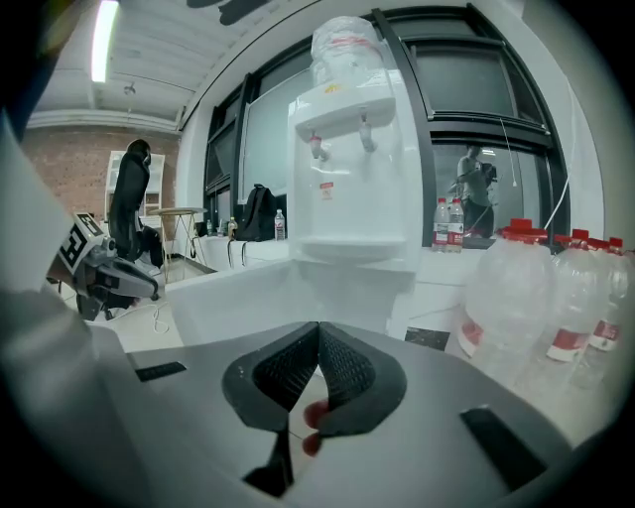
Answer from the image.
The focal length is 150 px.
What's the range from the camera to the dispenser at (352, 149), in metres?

0.293 metres

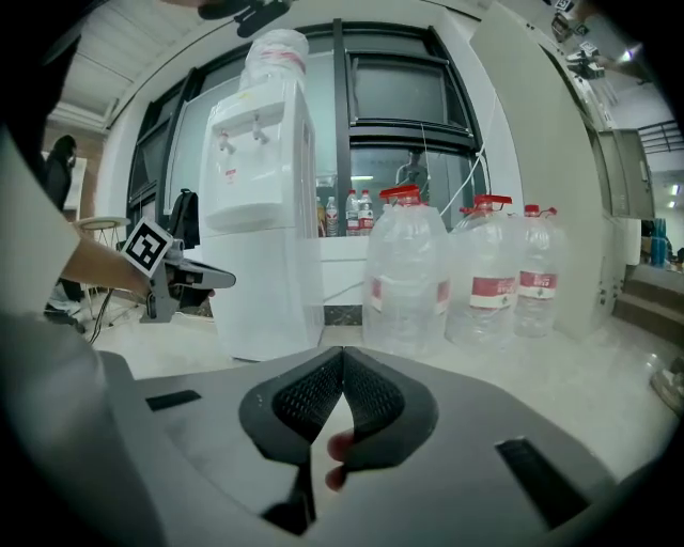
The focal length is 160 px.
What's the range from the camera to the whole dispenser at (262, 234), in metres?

0.357 metres

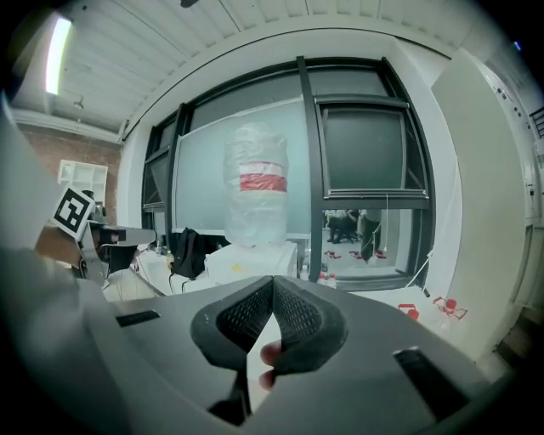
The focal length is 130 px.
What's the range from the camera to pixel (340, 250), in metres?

0.875 metres

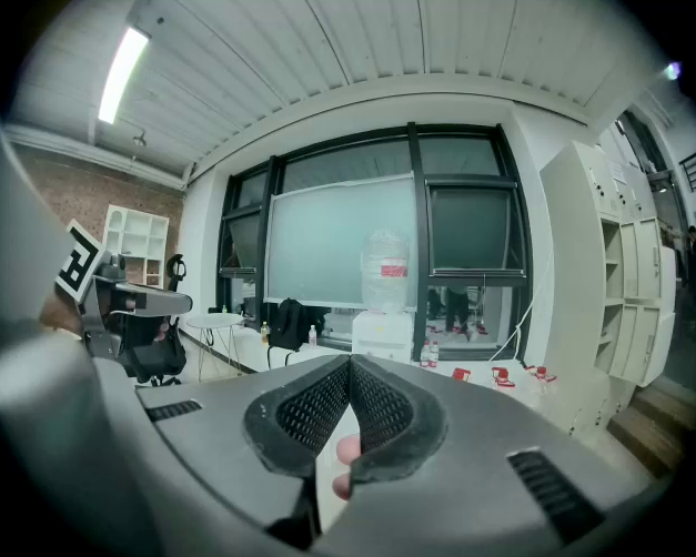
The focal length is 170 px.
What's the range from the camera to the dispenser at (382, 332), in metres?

0.796 metres

